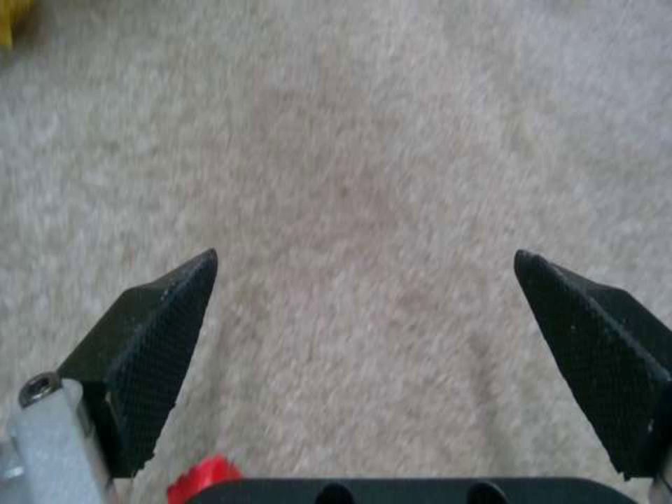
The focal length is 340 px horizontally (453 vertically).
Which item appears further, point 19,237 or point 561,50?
point 561,50

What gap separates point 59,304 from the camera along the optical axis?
5.95 inches

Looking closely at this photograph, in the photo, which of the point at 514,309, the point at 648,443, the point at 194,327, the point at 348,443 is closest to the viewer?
the point at 648,443

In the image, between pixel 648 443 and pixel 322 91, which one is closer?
pixel 648 443

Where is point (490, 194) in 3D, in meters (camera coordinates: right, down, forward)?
(0.092, -0.027, 0.209)

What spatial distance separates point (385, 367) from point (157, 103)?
172 mm

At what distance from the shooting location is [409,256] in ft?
0.60

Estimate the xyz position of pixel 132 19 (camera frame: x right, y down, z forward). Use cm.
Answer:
(-13.6, -11.6, 22.5)

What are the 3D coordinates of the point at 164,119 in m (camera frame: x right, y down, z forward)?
(-0.101, -0.058, 0.198)

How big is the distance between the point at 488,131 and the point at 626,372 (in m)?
0.18

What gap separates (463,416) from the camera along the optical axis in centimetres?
15.5

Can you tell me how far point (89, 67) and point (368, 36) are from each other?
18.1cm

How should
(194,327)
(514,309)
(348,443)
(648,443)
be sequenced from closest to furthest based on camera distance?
(648,443) < (194,327) < (348,443) < (514,309)

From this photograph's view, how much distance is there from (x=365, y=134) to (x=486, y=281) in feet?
0.32

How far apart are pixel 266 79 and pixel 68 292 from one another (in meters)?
0.14

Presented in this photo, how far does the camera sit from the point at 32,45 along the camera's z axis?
20.5 cm

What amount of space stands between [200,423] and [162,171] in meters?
0.10

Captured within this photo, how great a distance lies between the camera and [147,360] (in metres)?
0.08

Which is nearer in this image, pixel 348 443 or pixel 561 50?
pixel 348 443

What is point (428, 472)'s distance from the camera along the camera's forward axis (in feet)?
0.47

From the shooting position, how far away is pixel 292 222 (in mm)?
182

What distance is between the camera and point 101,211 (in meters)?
0.17

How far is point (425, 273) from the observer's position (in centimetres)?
18.2
